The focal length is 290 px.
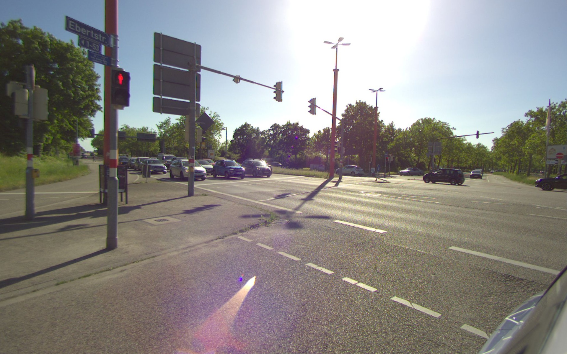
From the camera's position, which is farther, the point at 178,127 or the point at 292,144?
the point at 292,144

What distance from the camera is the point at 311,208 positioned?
10057mm

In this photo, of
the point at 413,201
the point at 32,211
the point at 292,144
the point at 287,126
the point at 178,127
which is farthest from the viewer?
the point at 292,144

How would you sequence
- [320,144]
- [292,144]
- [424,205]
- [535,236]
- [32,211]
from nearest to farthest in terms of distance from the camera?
[535,236] < [32,211] < [424,205] < [320,144] < [292,144]

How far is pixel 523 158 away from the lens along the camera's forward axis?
2531 inches

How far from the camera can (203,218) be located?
306 inches

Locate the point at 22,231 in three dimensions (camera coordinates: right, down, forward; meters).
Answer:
(-5.13, 1.11, 5.84)

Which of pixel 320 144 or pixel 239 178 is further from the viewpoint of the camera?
pixel 320 144

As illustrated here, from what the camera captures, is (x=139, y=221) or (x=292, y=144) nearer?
(x=139, y=221)

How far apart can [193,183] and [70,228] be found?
1178cm

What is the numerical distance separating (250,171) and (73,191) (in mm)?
15631

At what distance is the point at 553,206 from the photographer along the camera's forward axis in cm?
1160

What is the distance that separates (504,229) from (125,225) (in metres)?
9.05

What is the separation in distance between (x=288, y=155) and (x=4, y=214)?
72.7m

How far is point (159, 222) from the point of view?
7.02 m

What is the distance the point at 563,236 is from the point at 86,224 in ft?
35.4

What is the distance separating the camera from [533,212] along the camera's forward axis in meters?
9.96

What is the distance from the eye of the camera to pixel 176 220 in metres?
7.36

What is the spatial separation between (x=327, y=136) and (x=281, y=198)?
2031 inches

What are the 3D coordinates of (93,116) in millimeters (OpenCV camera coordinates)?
(-21841, -6477, 34306)

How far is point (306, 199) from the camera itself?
11.9m

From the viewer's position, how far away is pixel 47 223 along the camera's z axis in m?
6.62

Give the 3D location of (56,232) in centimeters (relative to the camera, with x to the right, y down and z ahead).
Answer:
(-446, 112, 586)
